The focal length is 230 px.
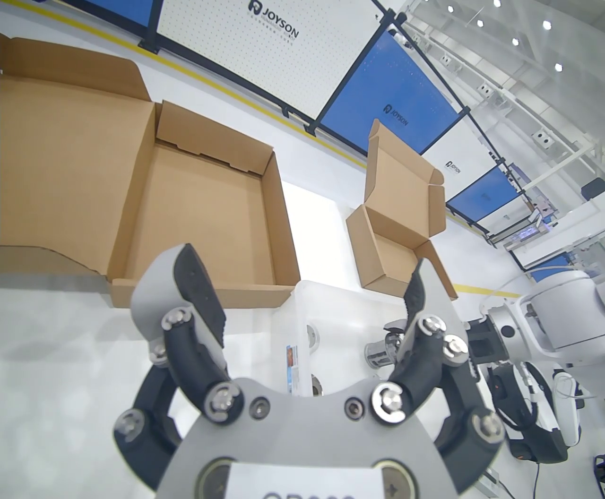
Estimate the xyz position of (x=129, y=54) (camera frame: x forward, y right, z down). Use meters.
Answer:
(1.400, -1.187, -1.325)

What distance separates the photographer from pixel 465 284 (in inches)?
96.61

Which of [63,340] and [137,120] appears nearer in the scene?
[63,340]

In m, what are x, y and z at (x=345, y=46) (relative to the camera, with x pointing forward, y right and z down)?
(1.710, 0.318, -1.612)

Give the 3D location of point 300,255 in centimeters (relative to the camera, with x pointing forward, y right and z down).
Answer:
(45.4, -0.8, 1.1)

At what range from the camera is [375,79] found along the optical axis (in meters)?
1.991

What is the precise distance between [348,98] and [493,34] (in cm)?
422.1

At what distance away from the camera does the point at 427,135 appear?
251.2 cm

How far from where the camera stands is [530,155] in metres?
3.757

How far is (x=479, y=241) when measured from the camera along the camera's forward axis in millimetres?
3742

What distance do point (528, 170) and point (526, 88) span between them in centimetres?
151.4

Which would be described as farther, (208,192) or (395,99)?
(395,99)

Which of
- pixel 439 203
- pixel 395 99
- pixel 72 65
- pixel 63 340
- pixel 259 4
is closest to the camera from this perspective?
pixel 63 340

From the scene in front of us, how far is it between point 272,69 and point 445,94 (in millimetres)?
1697

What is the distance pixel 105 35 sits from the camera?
135.1 centimetres

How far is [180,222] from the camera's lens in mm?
345

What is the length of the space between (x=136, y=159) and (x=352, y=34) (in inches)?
84.29

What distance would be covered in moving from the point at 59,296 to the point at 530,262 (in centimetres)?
584.6

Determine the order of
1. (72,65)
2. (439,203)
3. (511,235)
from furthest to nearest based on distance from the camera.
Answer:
(511,235)
(439,203)
(72,65)

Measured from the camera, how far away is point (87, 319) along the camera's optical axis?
22.7cm

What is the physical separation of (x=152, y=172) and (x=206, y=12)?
1.924m

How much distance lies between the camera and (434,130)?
247.2cm

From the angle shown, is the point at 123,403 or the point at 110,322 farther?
the point at 110,322
